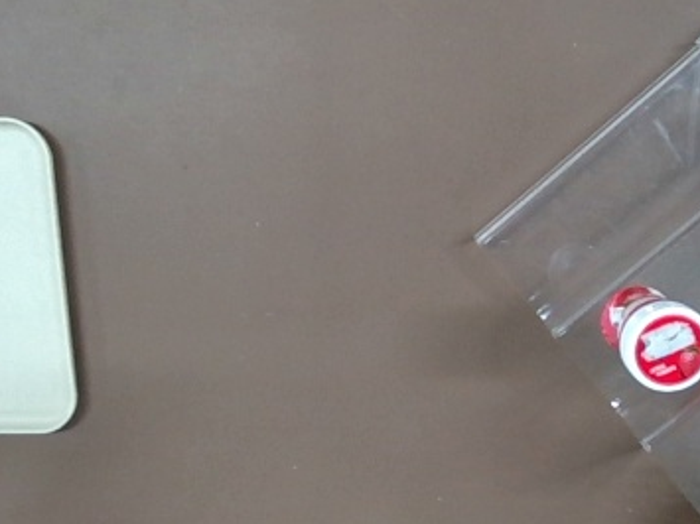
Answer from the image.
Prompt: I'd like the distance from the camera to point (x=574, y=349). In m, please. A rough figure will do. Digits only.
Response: 0.61

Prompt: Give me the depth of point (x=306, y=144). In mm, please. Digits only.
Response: 616

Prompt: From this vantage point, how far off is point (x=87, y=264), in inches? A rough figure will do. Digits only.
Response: 26

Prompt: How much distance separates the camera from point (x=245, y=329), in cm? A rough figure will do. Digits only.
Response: 64

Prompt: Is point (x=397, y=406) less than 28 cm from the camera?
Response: no

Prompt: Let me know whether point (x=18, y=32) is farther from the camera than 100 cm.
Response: no

